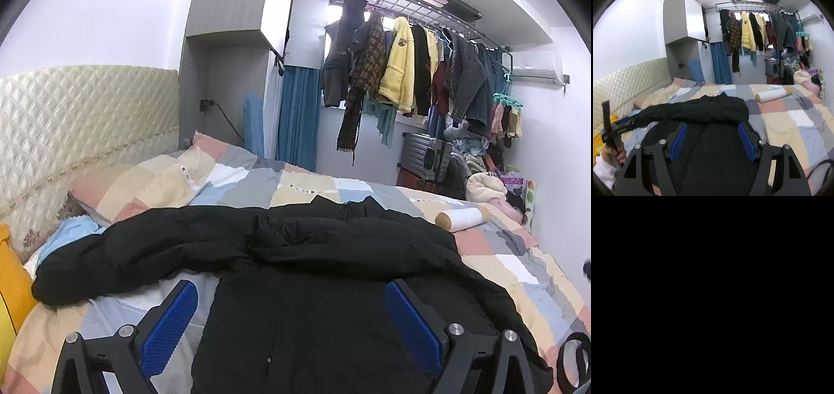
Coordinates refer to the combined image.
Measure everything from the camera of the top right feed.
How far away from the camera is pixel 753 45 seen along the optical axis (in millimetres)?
1074

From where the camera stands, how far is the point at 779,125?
38.3 centimetres

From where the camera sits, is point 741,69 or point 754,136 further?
point 741,69

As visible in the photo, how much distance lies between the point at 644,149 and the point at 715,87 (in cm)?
100.9

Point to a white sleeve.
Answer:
[603,172]

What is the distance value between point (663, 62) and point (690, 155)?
4.631ft

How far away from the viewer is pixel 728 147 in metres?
0.30

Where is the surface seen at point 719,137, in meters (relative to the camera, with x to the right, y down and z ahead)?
(0.028, 0.154, 0.354)

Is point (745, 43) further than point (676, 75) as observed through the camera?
No

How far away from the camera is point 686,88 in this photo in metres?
1.15

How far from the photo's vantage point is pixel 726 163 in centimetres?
24.2

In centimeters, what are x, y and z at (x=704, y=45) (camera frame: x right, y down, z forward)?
(-14.5, -108.9, 164.4)

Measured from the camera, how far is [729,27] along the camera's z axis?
111.8 centimetres

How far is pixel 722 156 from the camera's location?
10.50 inches

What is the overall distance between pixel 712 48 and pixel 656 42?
138.7 cm

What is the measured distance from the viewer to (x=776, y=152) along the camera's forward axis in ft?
0.19

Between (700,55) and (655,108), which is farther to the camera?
(700,55)

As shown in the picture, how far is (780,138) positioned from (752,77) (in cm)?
224.6
